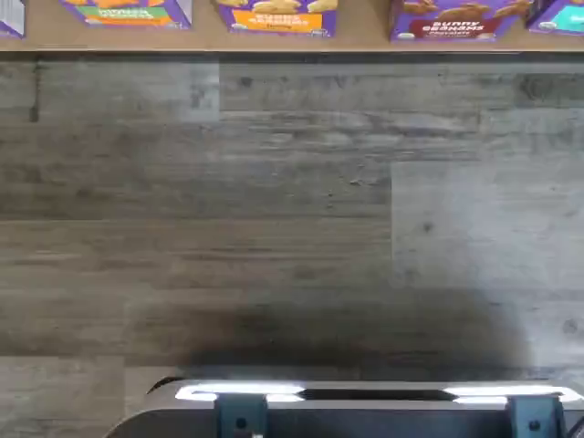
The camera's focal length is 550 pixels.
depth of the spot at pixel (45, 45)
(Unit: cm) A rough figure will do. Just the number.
73
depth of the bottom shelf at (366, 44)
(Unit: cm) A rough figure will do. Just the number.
72
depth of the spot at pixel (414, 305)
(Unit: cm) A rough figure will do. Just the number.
79
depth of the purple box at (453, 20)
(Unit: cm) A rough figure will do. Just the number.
64
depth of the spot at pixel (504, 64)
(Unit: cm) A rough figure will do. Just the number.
79
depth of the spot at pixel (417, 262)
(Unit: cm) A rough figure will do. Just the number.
79
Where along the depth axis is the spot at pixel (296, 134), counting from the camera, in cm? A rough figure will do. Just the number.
79
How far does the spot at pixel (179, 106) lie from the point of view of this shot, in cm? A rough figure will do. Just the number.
80
